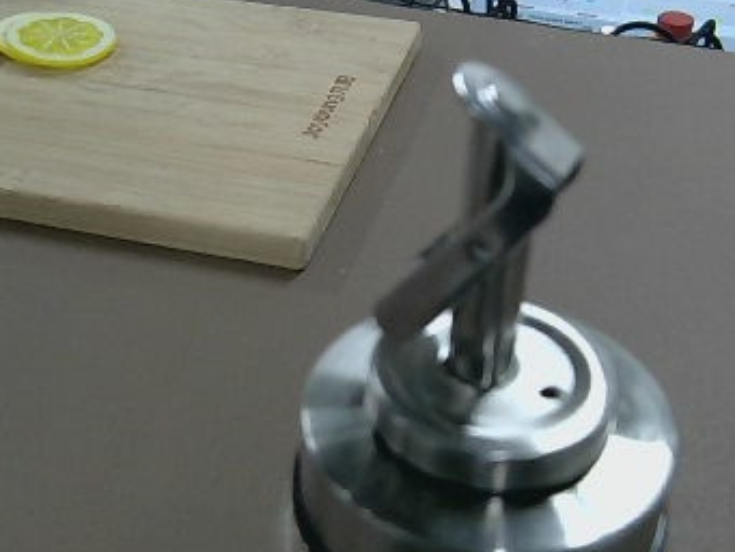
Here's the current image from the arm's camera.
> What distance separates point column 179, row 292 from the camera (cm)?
41.7 centimeters
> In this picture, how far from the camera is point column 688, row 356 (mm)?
392 millimeters
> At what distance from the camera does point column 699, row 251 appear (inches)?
17.7 inches
